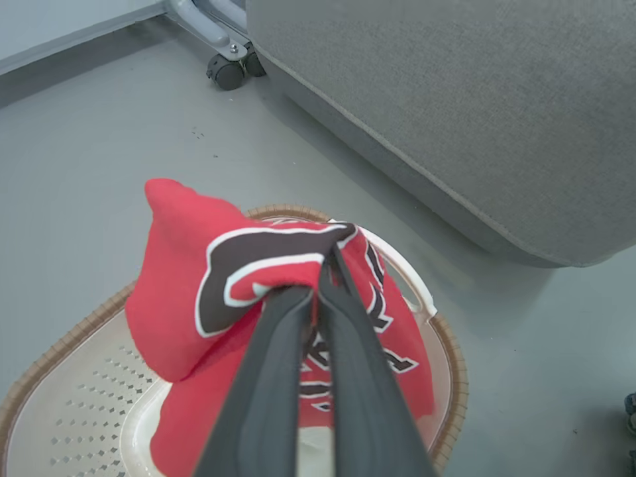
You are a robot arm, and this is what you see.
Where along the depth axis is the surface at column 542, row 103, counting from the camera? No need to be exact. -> 10 inches
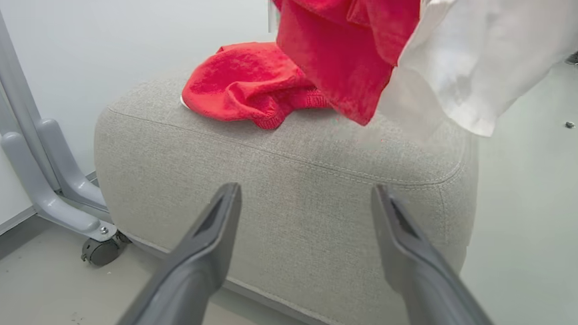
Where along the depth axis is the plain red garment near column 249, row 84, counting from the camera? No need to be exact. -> 15 inches
